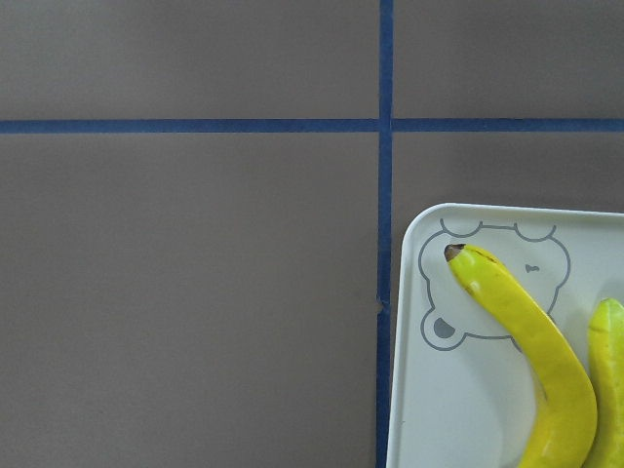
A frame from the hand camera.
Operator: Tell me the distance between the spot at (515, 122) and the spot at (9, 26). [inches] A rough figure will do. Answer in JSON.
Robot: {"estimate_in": 15}
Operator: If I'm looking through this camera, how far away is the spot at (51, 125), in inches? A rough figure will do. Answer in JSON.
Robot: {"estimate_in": 13}
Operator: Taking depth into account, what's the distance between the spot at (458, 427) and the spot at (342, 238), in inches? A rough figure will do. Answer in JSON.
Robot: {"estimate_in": 7}
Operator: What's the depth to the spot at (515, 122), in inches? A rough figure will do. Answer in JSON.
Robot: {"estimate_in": 13}
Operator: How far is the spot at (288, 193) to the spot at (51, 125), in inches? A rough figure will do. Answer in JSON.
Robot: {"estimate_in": 7}
